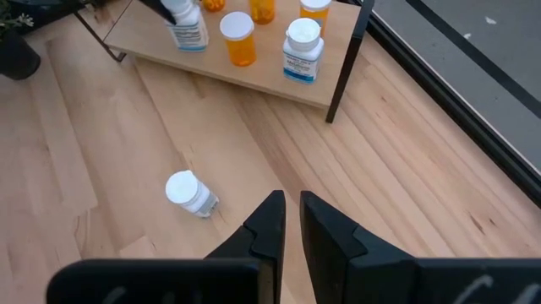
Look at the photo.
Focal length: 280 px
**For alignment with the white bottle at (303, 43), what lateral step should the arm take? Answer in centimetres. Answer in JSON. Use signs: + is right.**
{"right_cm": 3.1}

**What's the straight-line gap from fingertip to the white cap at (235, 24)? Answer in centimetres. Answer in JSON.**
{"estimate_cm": 32.7}

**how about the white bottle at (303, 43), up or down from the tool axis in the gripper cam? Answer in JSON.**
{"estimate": "up"}

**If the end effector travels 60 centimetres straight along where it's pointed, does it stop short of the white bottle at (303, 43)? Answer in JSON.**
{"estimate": false}

